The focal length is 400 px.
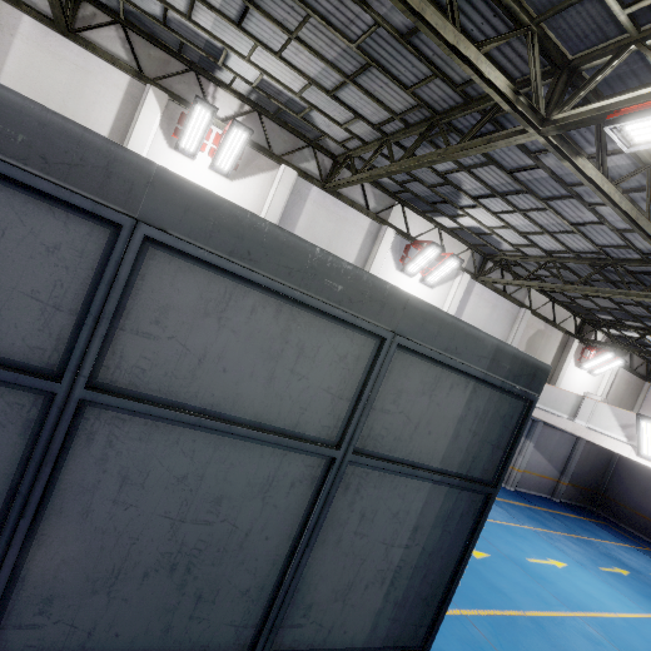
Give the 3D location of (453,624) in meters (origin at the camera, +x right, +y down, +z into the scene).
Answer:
(2.27, 5.32, 7.15)

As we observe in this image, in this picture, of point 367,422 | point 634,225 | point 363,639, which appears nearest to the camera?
point 367,422

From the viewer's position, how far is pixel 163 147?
35.2 feet

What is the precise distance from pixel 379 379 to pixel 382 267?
1164cm

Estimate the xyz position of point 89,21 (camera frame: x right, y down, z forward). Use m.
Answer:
(-5.72, -7.33, 9.57)

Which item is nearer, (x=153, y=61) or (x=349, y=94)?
(x=349, y=94)

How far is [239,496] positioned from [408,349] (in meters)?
1.76

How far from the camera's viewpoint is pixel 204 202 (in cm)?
240

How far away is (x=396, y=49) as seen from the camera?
7.44 meters

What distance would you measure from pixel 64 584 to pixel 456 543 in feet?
11.4

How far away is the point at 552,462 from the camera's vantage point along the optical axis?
2131 centimetres

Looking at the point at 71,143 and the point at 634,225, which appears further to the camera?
the point at 634,225

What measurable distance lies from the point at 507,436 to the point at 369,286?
7.76ft

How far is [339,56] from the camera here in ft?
27.0

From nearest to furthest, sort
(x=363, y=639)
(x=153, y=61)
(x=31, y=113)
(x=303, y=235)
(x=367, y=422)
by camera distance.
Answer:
1. (x=31, y=113)
2. (x=367, y=422)
3. (x=363, y=639)
4. (x=153, y=61)
5. (x=303, y=235)

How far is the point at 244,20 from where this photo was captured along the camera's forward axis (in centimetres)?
824

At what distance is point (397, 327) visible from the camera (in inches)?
126

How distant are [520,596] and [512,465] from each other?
1165 cm

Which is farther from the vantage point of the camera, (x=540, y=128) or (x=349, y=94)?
(x=349, y=94)

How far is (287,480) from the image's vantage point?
3.08 metres

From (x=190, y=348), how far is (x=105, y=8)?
1145cm

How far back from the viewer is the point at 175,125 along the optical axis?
35.3ft

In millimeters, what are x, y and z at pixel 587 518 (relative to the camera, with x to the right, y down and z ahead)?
(13205, 9789, 20639)
